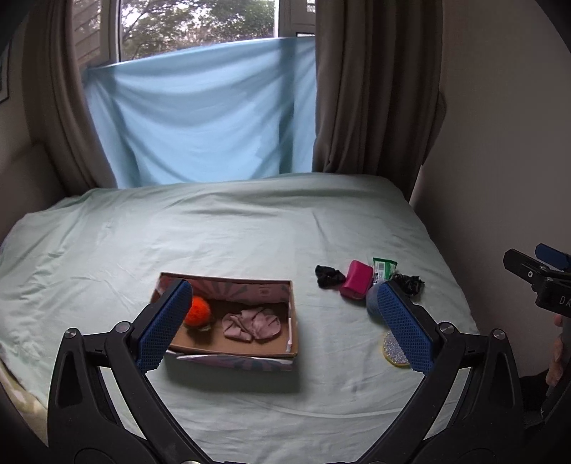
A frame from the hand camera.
The actual distance between the bed at (249, 228) and the spot at pixel (226, 162) is close to 0.51m.
Looking through the camera, the spot at pixel (404, 58) is about 0.60m away.
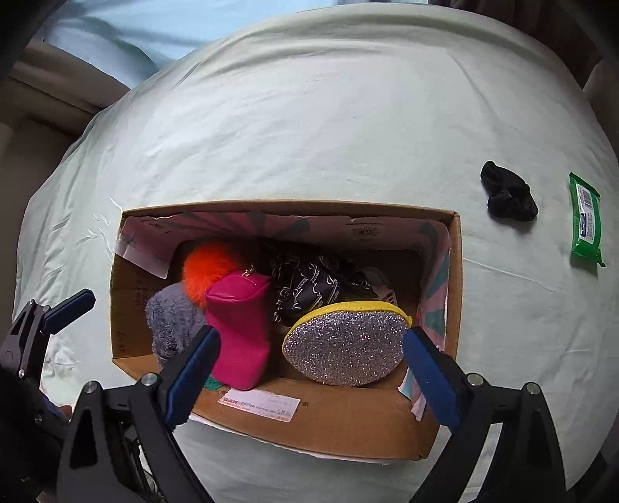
The actual distance between the pink pouch at (239, 333) and the orange pom-pom at (204, 271) is close to 0.07m.
Looking through the camera, the black scrunchie at (507, 194) is about 0.17m away.
